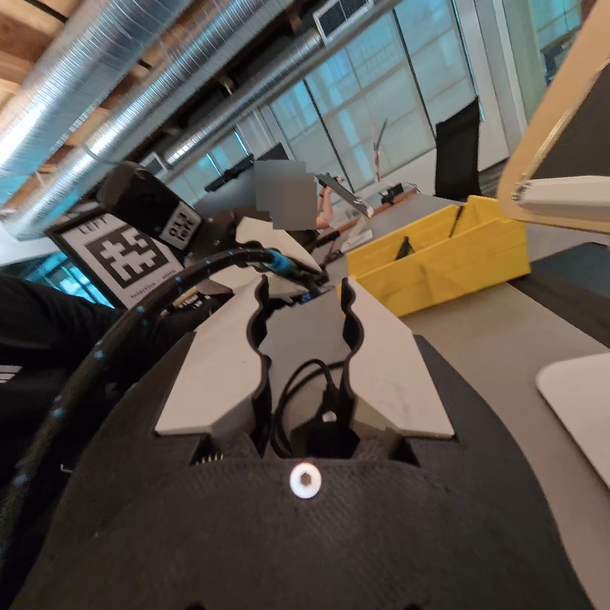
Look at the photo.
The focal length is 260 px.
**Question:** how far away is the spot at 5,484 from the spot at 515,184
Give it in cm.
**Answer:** Roughly 56.0cm in a straight line.

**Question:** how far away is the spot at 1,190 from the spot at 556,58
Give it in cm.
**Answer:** Roughly 711.1cm in a straight line.

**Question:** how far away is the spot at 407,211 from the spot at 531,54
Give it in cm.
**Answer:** Roughly 438.9cm in a straight line.

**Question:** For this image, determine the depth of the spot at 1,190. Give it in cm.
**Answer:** The camera is 290.0cm from the spot at 1,190.

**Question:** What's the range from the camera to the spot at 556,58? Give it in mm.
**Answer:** It's 3419mm away.

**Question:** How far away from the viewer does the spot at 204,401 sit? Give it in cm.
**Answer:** About 6.9cm from the camera.

